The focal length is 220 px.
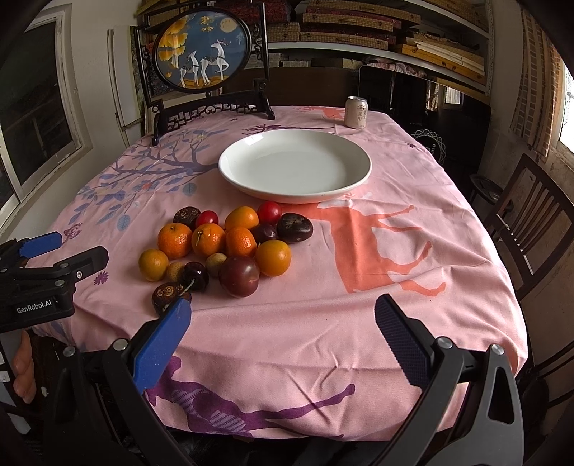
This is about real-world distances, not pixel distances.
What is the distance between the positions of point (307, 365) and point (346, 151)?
1.199 ft

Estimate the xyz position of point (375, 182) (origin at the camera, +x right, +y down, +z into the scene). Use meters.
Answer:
(0.152, -0.086, 0.341)

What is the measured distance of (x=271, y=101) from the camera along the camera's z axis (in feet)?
3.891

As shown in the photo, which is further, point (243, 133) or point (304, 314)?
point (243, 133)

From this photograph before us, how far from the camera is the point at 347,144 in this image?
39.1cm

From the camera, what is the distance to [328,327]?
0.175m

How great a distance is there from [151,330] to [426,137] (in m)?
1.489

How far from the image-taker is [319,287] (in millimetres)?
213

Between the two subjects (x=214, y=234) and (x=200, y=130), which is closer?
(x=214, y=234)

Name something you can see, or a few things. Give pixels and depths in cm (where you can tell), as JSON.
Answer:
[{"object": "wooden chair", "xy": [527, 222]}, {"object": "drink can", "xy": [356, 112], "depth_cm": 51.9}]

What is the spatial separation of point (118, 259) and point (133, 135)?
5.100ft

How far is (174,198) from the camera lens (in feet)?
1.081

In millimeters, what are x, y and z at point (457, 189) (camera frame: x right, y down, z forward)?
(336, -86, 324)

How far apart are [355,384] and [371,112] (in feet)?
2.783

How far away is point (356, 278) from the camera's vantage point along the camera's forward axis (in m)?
0.217

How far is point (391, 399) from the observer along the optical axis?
4.89 inches

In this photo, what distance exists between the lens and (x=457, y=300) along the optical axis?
0.178 meters

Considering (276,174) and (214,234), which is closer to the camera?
(214,234)
